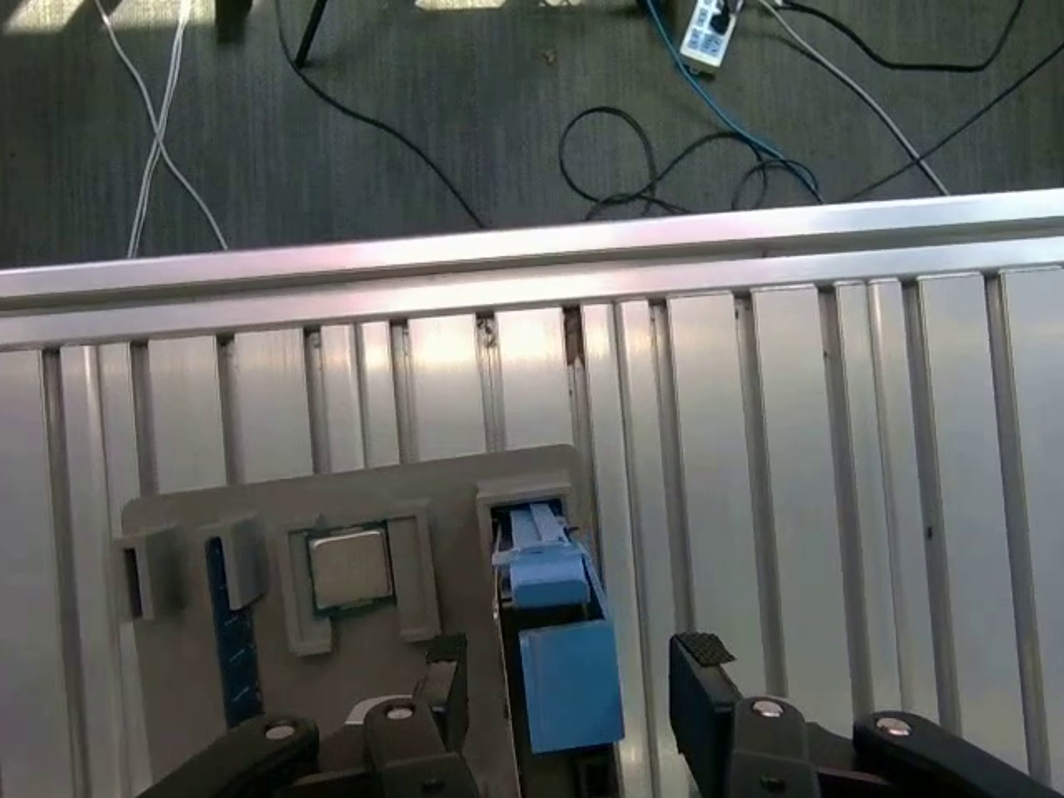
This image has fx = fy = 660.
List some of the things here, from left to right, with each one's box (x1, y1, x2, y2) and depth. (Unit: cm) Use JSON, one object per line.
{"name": "blue plastic part", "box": [204, 537, 263, 728], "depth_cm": 27.5}
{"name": "blue plastic part", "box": [494, 504, 590, 608], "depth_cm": 14.5}
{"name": "blue plastic part", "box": [519, 544, 623, 753], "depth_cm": 14.3}
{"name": "white power strip", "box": [680, 0, 745, 71], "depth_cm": 114.2}

